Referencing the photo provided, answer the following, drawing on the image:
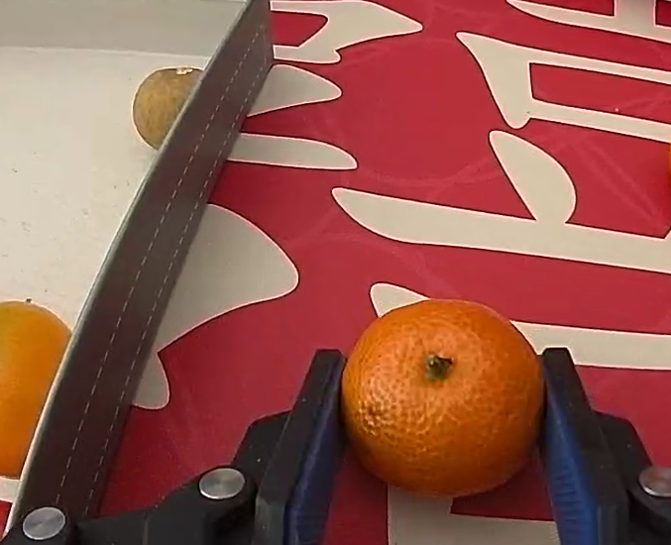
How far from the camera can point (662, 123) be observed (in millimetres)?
176

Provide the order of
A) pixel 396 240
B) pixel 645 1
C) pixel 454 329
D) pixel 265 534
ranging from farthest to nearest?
1. pixel 645 1
2. pixel 396 240
3. pixel 454 329
4. pixel 265 534

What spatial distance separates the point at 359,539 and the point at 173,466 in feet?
0.140

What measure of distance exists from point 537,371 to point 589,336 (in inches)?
1.59

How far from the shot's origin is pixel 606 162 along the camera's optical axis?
0.549 ft

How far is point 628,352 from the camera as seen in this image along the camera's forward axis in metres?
0.132

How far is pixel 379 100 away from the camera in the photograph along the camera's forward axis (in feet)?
0.619

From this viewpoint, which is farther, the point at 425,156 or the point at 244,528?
the point at 425,156

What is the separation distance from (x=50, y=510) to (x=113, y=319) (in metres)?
0.049

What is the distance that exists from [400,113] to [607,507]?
140 mm

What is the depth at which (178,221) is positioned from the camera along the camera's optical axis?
147mm

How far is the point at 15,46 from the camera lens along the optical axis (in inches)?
8.49

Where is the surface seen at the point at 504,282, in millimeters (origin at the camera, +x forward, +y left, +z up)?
(147, -42, -3)

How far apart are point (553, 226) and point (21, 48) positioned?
21.4 cm

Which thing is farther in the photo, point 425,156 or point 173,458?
point 425,156

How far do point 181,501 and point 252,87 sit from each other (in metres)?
0.138

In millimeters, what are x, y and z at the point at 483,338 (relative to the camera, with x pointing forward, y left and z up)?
(102, -25, -12)

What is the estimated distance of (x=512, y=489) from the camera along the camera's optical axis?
4.64 inches

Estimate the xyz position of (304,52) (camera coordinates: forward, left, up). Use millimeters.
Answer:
(206, 12, 77)

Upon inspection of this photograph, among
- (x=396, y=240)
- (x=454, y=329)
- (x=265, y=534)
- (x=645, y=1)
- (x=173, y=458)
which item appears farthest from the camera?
(x=645, y=1)

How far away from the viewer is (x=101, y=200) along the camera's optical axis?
0.545ft

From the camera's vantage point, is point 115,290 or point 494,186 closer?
point 115,290

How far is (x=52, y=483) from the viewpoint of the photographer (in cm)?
9.8
